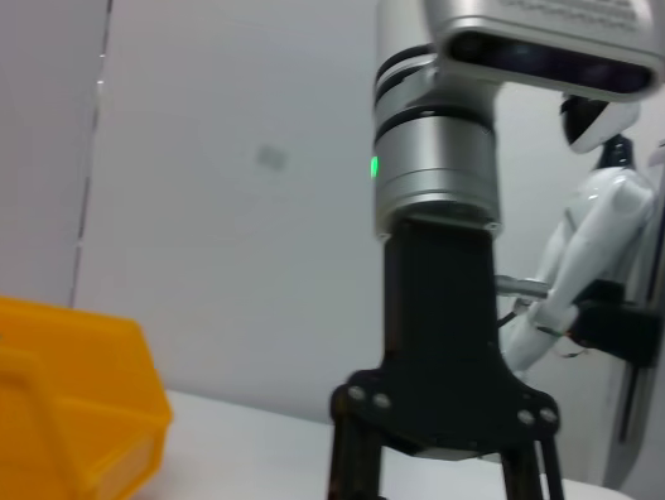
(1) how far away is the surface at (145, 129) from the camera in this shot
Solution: ~832mm
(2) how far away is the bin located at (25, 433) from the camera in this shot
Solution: ~391mm
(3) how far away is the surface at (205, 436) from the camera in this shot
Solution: ~685mm
